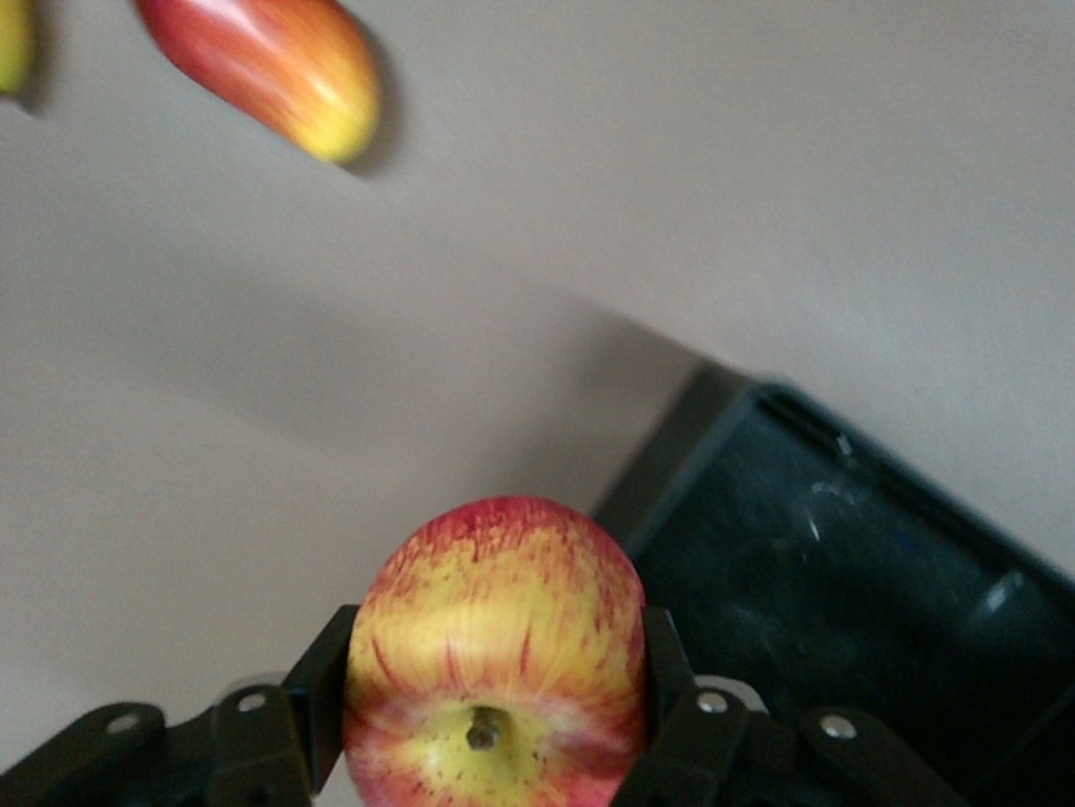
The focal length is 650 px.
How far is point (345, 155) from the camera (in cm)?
32.0
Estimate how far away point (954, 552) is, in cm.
36.2
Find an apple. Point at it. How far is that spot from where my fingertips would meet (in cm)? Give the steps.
Where the fingertips would meet: pixel (502, 657), depth ~ 16.4 cm
Apple: pixel (498, 654), depth ~ 11.9 cm
Ahead = object depth - fingertip depth = 11.9 - 16.4 = -4.5 cm
Right of the fingertips ~ 0.2 cm
Down from the fingertips ~ -1.7 cm
Total distance = sqrt(ahead**2 + right**2 + down**2) = sqrt((-4.5)**2 + 0.2**2 + (-1.7)**2) = 4.8 cm
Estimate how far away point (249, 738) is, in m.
0.101
